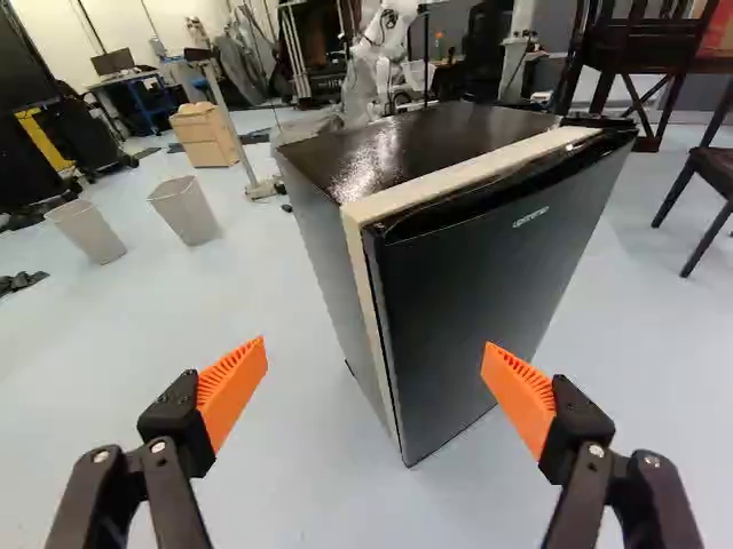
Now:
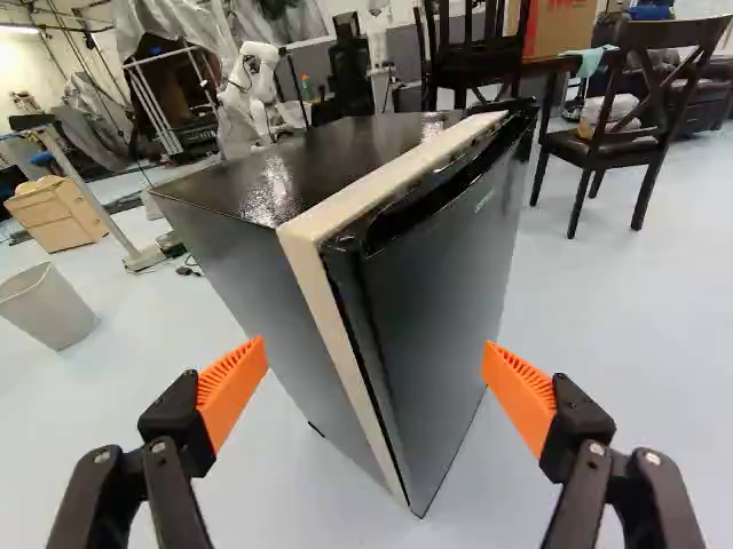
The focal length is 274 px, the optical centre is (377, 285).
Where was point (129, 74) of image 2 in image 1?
[282, 14]
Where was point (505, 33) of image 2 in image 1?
[687, 15]
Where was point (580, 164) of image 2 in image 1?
[725, 193]
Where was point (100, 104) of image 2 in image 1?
[252, 39]
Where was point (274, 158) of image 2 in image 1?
[367, 138]
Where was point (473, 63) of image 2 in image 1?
[634, 45]
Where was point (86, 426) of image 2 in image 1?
[195, 306]
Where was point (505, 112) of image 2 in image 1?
[596, 131]
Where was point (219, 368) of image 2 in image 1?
on the gripper
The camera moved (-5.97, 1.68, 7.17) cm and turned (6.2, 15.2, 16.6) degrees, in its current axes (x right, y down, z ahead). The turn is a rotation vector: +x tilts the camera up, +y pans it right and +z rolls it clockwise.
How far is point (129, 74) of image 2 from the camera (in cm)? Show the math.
Match in image 1: (282, 14)
Lens distortion: too large to triangulate
Depth ≈ 345.7 cm
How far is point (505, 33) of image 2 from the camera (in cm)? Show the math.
Match in image 1: (687, 15)
Lens distortion: too large to triangulate
Depth ≈ 195.9 cm
